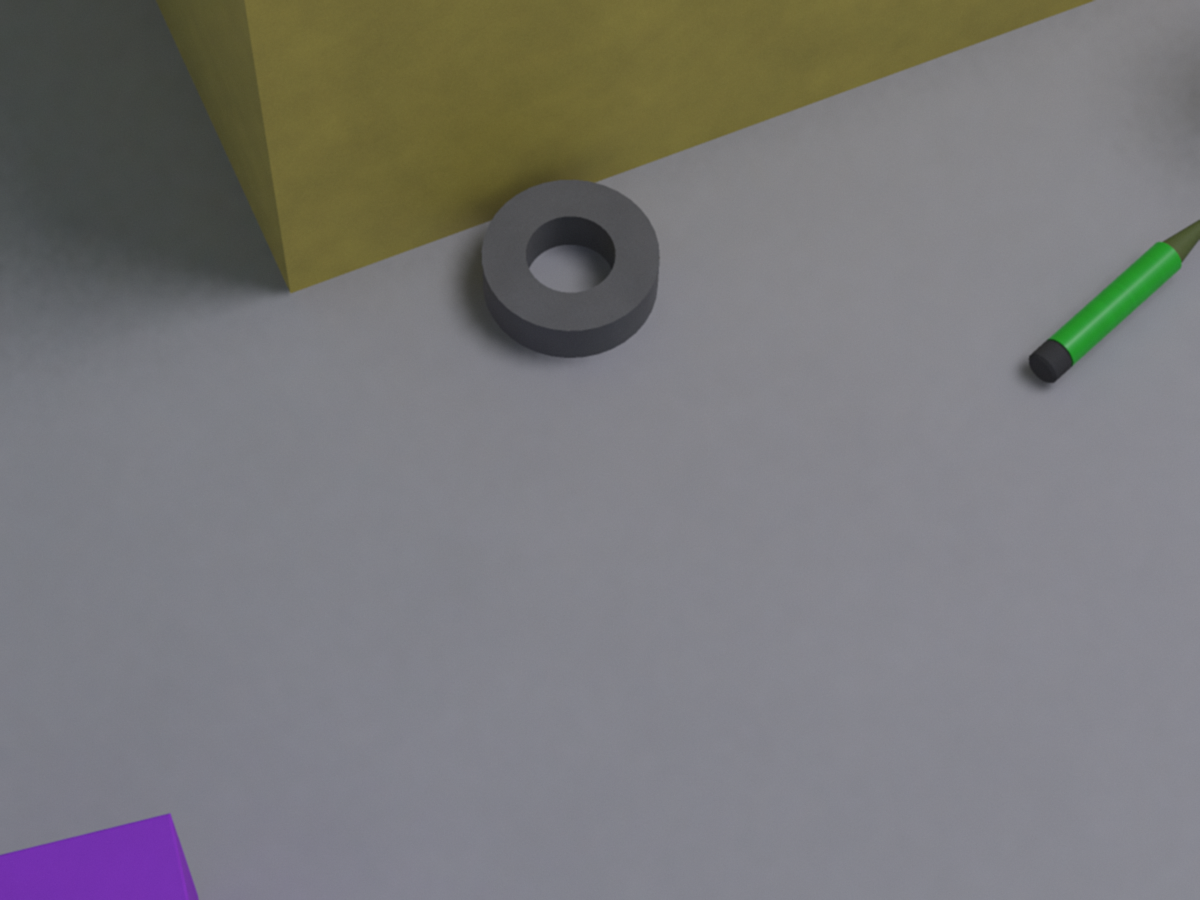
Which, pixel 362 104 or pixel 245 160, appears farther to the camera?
pixel 245 160

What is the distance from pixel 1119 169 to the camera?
1.035 m

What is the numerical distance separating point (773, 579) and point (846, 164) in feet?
0.569

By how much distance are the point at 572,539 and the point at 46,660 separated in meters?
0.182

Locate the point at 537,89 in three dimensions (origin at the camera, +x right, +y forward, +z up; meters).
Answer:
(-0.022, 0.961, 0.124)

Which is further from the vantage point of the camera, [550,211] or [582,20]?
[550,211]

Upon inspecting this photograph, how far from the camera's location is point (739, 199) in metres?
1.026

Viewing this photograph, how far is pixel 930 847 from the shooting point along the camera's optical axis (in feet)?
2.981

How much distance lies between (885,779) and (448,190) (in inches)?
10.21

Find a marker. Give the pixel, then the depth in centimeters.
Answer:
(1112, 305), 99.2 centimeters

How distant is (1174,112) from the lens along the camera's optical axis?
41.24 inches

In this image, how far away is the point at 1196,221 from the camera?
3.330 feet

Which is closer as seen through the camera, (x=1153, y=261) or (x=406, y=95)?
(x=406, y=95)

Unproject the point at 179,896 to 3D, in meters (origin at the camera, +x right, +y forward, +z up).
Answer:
(-0.123, 0.819, -0.131)

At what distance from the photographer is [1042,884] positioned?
0.903m

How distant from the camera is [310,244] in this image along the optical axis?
3.223ft

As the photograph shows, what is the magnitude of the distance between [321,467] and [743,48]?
21.1 cm

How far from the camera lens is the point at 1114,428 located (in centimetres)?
98.3
